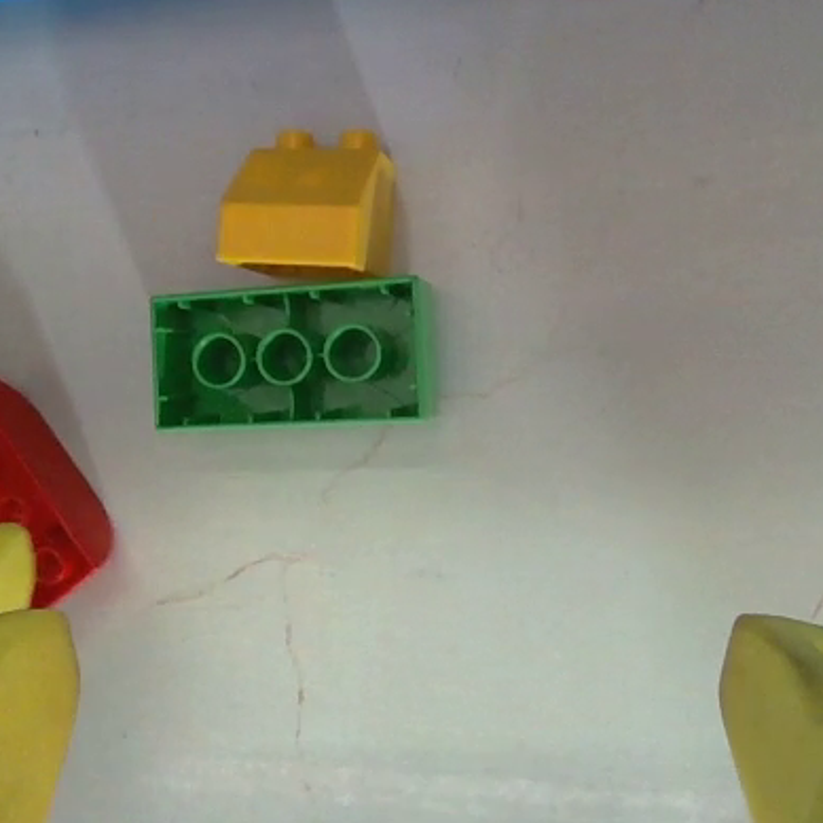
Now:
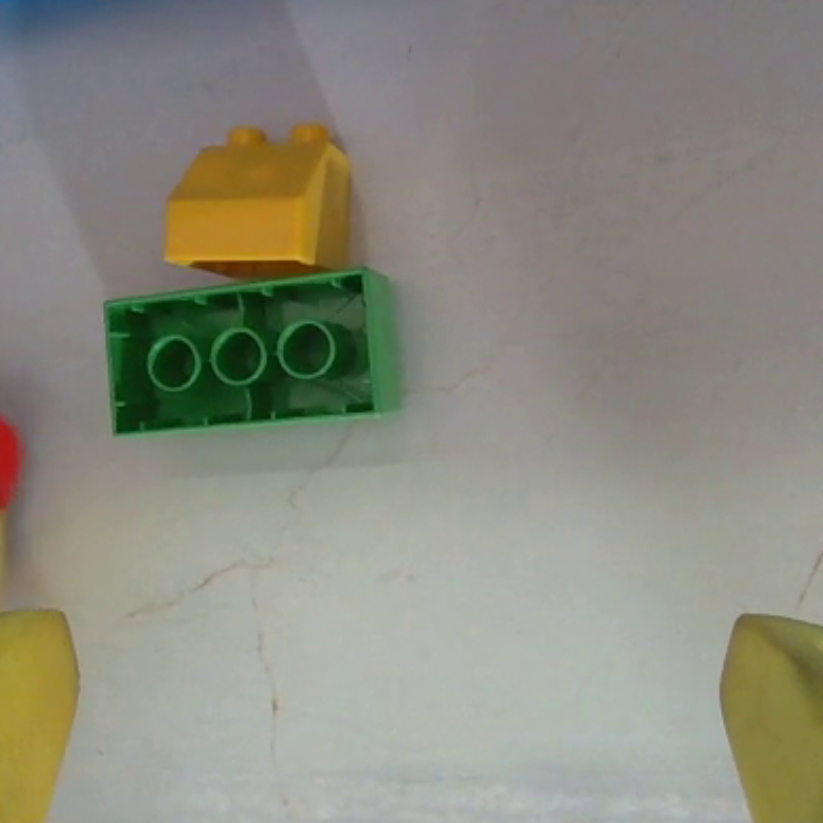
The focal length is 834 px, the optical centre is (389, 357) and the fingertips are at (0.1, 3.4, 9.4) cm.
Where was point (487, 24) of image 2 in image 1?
[537, 42]
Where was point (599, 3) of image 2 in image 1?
[647, 27]
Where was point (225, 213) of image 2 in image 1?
[280, 218]
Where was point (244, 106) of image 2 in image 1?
[291, 109]
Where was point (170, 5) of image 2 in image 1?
[219, 5]
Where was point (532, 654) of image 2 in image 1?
[554, 654]
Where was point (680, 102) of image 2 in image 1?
[722, 128]
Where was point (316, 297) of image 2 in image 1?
[359, 301]
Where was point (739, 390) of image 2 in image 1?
[765, 409]
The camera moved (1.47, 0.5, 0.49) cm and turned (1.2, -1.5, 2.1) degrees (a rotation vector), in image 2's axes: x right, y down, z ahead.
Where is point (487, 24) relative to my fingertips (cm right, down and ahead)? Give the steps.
In image 1: (537, 42)
Lens distortion: small
Without the rotation = (537, 42) rotated by (-1.2, 1.5, -2.1) degrees = (547, 55)
Disparity in x = 547 - 487 = 60 px
Pixels from centre = 547 - 389 = 158 px
Depth = (focal length * move right - pixels from centre * move ahead) / disparity = (834 * 1.47 - 158 * 0.49) / 60 = (1225.98 - 77.42) / 60 = 1148.56 / 60 = 19.1 cm
Right of the camera = (x - centre x) * depth / focal length = (487 - 389) * 19.1 / 834 = 2.2 cm
Down from the camera = (y - centre y) * depth / focal length = (24 - 357) * 19.1 / 834 = -7.6 cm
From the fingertips = (right, down, depth) - fingertips = (2.2, -7.6, 19.1) - (0.1, 3.4, 9.4) = (2.1, -11.0, 9.7) cm
Is that point where the fingertips would close? no
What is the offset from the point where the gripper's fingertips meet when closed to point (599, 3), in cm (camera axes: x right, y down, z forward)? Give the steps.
In image 1: (647, 27)
Lens distortion: small
Without the rotation = (647, 27) rotated by (-1.2, 1.5, -2.1) degrees = (657, 35)
Disparity in x = 657 - 599 = 58 px
Pixels from centre = 657 - 389 = 268 px
Depth = (focal length * move right - pixels from centre * move ahead) / disparity = (834 * 1.47 - 268 * 0.49) / 58 = (1225.98 - 131.32) / 58 = 1094.66 / 58 = 18.9 cm
Right of the camera = (x - centre x) * depth / focal length = (599 - 389) * 18.9 / 834 = 4.8 cm
Down from the camera = (y - centre y) * depth / focal length = (3 - 357) * 18.9 / 834 = -8.0 cm
From the fingertips = (right, down, depth) - fingertips = (4.8, -8.0, 18.9) - (0.1, 3.4, 9.4) = (4.7, -11.4, 9.5) cm
Is that point where the fingertips would close? no
